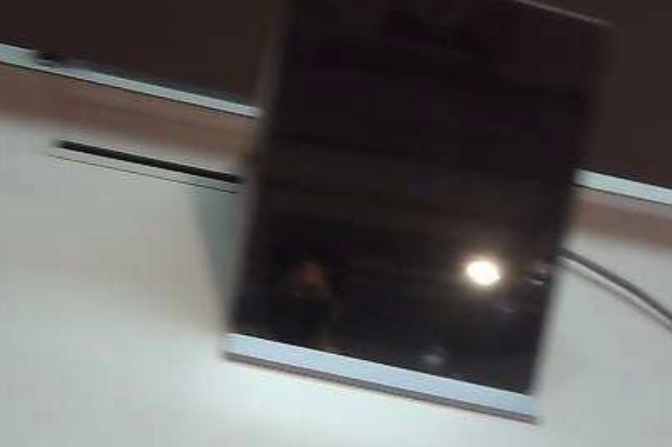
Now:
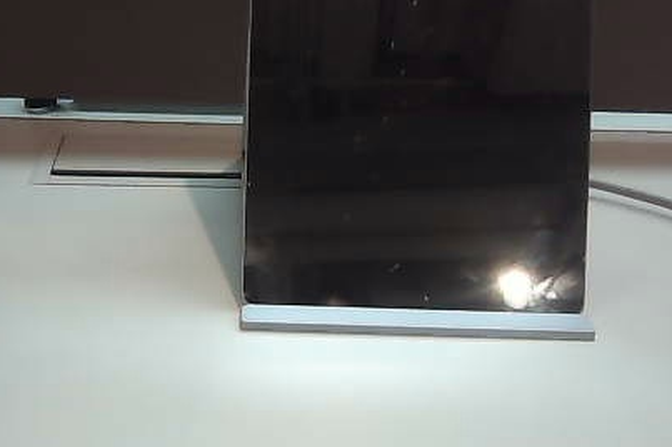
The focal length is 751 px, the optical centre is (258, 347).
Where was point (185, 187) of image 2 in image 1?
[188, 185]
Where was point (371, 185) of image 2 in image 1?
[369, 242]
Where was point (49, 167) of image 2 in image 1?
[55, 136]
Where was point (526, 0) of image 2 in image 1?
[546, 96]
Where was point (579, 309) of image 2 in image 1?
[530, 391]
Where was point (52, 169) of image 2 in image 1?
[58, 139]
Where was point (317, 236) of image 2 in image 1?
[311, 280]
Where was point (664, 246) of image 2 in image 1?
[619, 329]
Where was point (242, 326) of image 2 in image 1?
[229, 355]
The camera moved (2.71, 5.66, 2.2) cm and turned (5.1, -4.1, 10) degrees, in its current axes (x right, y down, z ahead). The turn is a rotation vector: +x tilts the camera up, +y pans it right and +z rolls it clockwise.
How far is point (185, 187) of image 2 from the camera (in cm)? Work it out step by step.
In image 1: (188, 185)
Lens distortion: small
Corrected for the turn = (188, 185) rotated by (-5.1, 4.1, -10) degrees = (222, 264)
Disparity in y = 264 - 187 = 77 px
Pixels from centre = 264 - 347 = -83 px
Depth = (focal length * move down - pixels from centre * move ahead) / disparity = (751 * 5.66 - (-83) * 2.2) / 77 = (4250.66 - (-182.6)) / 77 = 4433.26 / 77 = 57.6 cm
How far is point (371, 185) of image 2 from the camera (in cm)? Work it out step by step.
In image 1: (369, 242)
Lens distortion: small
Corrected for the turn = (369, 242) rotated by (-5.1, 4.1, -10) degrees = (409, 286)
Disparity in y = 286 - 185 = 101 px
Pixels from centre = 286 - 347 = -61 px
Depth = (focal length * move down - pixels from centre * move ahead) / disparity = (751 * 5.66 - (-61) * 2.2) / 101 = (4250.66 - (-134.2)) / 101 = 4384.86 / 101 = 43.4 cm
